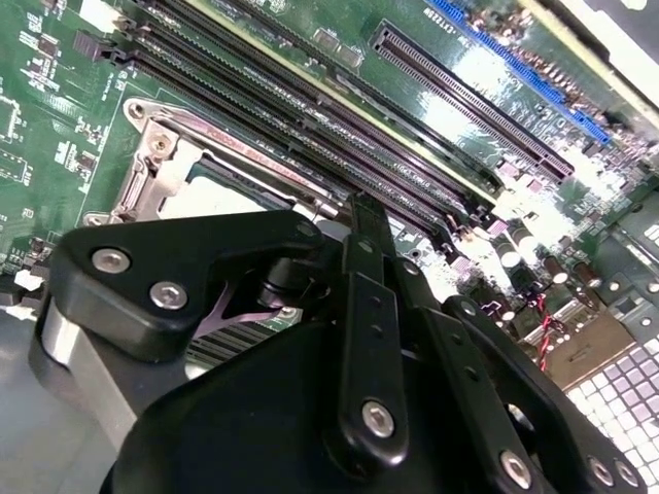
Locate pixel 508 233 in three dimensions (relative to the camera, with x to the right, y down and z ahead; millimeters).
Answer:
(78, -5, 175)

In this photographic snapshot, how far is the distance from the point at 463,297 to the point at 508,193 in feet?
0.15

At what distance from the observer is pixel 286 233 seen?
0.11 meters

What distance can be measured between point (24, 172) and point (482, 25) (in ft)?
0.57

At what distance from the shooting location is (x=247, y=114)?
0.14 m

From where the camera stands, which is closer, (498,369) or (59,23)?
(498,369)

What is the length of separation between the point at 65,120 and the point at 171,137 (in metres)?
0.04

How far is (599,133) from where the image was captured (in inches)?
5.58

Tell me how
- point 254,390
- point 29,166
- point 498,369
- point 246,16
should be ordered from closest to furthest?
point 254,390 → point 498,369 → point 246,16 → point 29,166

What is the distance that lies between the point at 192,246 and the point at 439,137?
0.340 ft

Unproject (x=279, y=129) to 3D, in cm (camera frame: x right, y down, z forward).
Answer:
(-1.8, -4.2, 14.9)

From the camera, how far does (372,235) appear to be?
133mm

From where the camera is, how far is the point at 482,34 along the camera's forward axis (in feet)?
0.41

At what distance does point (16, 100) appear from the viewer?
14.4cm

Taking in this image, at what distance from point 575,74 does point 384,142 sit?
0.07m

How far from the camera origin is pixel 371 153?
0.15 m

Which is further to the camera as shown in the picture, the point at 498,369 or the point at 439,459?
the point at 498,369

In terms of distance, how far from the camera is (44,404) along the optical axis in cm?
17.2

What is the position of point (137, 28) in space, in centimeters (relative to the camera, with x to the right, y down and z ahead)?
(-5.9, -6.7, 12.5)

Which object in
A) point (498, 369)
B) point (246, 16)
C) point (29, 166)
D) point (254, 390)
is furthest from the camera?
point (29, 166)

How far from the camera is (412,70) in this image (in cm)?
13.1

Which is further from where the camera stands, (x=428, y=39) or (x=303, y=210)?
(x=303, y=210)

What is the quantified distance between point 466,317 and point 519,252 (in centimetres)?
8.1
